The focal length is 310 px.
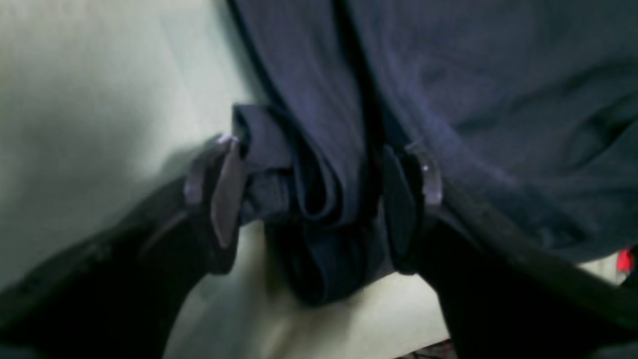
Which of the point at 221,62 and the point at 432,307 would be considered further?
the point at 432,307

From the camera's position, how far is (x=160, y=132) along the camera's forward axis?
11.3 cm

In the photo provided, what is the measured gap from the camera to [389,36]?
0.126m

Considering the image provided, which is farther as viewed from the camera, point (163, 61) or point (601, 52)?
point (601, 52)

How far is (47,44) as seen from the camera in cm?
9.9

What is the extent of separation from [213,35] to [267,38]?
2.4 centimetres

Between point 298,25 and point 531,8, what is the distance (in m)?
0.141

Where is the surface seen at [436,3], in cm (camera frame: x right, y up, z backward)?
(5.3, 7.9, -13.7)

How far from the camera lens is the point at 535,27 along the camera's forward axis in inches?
6.68

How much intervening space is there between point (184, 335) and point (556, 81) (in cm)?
23.7

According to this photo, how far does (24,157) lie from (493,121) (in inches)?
7.93

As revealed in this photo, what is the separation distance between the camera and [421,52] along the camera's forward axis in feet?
0.450

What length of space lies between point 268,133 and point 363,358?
4.79 inches

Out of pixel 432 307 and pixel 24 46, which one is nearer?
pixel 24 46

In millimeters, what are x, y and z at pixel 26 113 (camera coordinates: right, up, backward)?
(-97, 22, -99)

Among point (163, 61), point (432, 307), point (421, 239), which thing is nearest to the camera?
point (421, 239)

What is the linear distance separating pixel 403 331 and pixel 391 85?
124 mm

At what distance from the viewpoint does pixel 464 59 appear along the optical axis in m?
0.149

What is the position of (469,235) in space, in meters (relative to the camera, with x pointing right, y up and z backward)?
(0.033, -0.012, -0.067)

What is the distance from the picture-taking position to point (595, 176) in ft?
0.617

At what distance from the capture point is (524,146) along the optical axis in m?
0.174

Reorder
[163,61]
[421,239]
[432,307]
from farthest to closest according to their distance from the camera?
[432,307] > [163,61] > [421,239]

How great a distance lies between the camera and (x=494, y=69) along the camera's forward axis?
155 millimetres
